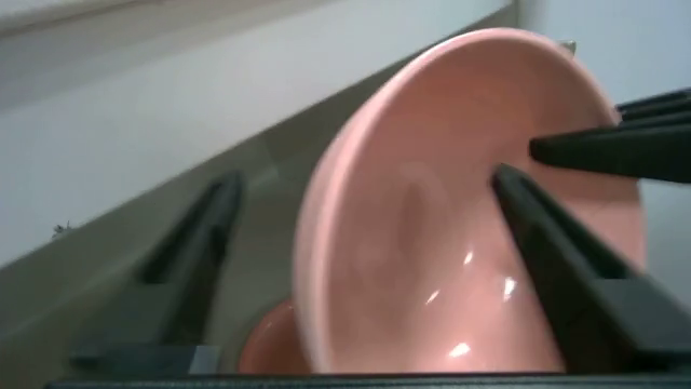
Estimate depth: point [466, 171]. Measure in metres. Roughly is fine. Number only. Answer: 0.17
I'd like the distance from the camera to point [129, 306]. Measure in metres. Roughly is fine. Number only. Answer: 0.08
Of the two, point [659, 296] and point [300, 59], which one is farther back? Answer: point [300, 59]
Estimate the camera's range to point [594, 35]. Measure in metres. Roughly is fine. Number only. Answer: 0.28
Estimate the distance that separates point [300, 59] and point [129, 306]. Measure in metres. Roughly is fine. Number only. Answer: 0.12
